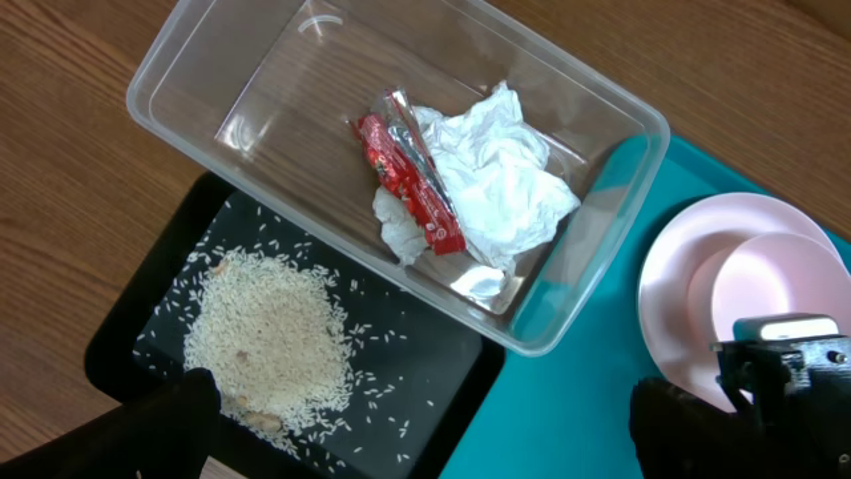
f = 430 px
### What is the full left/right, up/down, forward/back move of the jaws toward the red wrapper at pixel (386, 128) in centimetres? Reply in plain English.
You'd move 3.1 cm to the left, 0.6 cm up and 25.6 cm forward.

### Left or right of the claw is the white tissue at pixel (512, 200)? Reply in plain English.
Confirmed: right.

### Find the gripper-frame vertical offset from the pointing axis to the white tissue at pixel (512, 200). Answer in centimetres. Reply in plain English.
The TCP, moving up or down in the gripper's own frame to center on the white tissue at pixel (512, 200), needs to go 5.2 cm down.

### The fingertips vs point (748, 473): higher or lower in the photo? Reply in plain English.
The fingertips are higher in the photo.

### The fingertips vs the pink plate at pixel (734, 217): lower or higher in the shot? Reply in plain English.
In the shot, the fingertips appear lower than the pink plate at pixel (734, 217).

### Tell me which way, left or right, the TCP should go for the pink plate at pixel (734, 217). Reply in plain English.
Should be right.

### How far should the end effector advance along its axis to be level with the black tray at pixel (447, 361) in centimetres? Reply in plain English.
It's 21.0 cm.

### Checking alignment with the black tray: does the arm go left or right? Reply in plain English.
Right, judging by the image.

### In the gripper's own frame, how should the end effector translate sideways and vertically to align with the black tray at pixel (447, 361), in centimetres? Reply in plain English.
The sideways and vertical offset from the gripper's axis to the black tray at pixel (447, 361) is 1.7 cm to the right and 17.8 cm down.

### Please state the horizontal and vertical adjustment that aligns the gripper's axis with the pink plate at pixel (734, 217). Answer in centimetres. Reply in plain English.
In gripper coordinates, pointing the fingers straight at the pink plate at pixel (734, 217) calls for a shift of 26.8 cm to the right and 7.4 cm down.

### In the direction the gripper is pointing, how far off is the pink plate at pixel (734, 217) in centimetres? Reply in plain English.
Looks like 27.5 cm.

